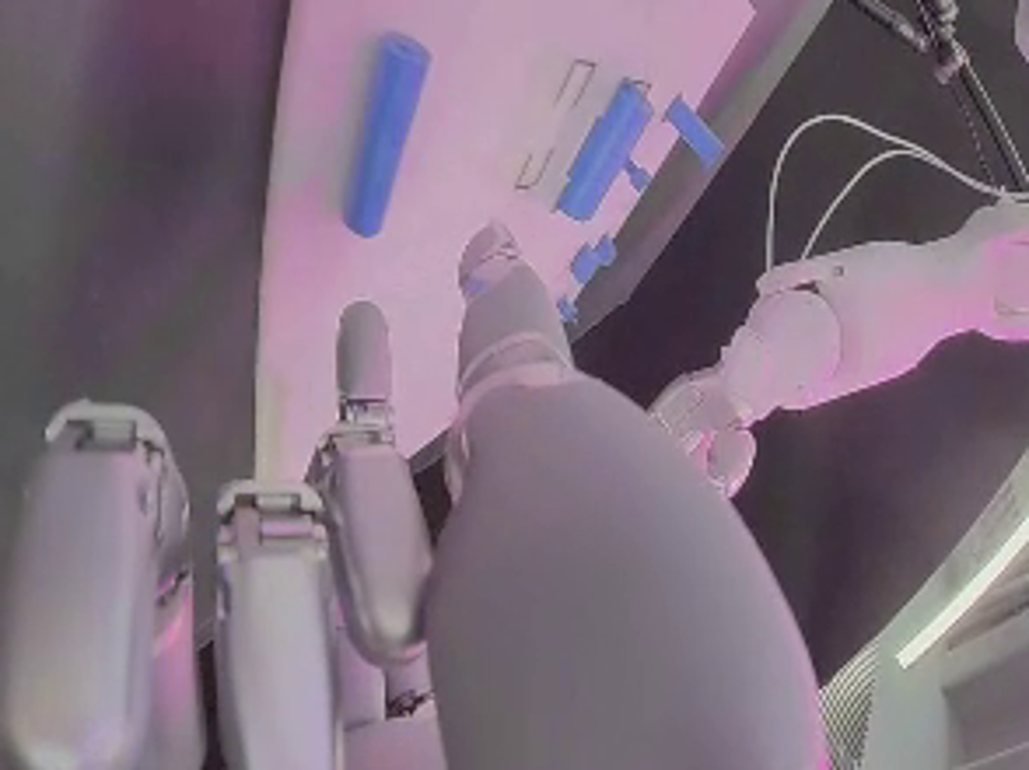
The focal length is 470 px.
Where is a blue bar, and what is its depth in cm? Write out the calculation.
Position in the image: (383, 127)
Edge pixels: (358, 231), (406, 38)
Span in pixels = √((406 − 358)² + (231 − 38)²) = 199 px
Physical span ≈ 4.8 cm
Depth = focal length × physical span / span in pixels = 470 × 4.8 / 199 = 11.3 cm
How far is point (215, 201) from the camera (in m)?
0.111
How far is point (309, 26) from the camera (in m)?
0.092
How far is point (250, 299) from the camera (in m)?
0.148
